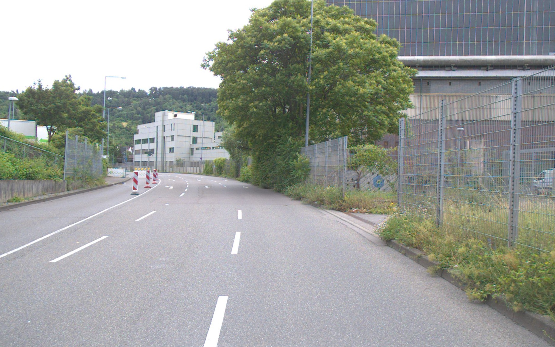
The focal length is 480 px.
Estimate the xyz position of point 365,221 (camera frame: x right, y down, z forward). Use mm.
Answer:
(2669, 1391, 14604)

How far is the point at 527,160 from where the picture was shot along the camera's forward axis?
603 cm

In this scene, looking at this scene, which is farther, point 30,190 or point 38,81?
point 38,81

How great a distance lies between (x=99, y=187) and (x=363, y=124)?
746 inches

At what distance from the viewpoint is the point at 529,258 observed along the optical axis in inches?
233

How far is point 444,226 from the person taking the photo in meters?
8.61

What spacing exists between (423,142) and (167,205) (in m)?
13.2

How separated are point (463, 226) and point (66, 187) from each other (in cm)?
2440

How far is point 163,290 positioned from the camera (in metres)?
6.34

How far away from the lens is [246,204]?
70.7 feet

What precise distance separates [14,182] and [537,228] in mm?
20102

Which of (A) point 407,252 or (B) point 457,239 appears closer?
(B) point 457,239

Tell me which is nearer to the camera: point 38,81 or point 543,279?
point 543,279

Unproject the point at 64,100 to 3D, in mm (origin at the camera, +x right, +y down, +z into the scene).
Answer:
(-15675, -5143, 35618)

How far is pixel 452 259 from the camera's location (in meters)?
7.14

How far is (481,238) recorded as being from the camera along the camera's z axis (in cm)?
724

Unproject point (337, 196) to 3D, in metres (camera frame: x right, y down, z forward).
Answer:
(2.28, 0.83, 18.25)

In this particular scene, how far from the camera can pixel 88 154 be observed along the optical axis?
32.3 m

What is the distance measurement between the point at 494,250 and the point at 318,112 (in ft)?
71.4

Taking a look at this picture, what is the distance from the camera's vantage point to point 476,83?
6361 centimetres

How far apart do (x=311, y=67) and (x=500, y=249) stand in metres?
22.9

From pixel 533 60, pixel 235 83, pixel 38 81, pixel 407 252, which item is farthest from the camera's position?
pixel 533 60

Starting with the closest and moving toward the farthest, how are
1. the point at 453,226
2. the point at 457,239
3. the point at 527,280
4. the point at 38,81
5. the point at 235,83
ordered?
the point at 527,280
the point at 457,239
the point at 453,226
the point at 235,83
the point at 38,81
